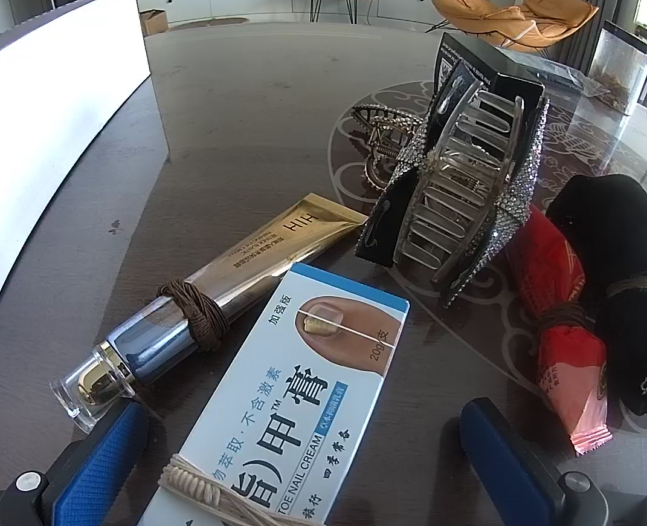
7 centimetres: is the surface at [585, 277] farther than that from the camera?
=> Yes.
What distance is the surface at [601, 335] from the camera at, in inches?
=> ~4.2 inches.
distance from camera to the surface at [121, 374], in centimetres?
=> ~9.6 centimetres.
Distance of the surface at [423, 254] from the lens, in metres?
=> ~0.134 metres.
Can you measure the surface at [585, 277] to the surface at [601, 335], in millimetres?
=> ~27 millimetres.
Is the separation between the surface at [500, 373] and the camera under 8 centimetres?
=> No.
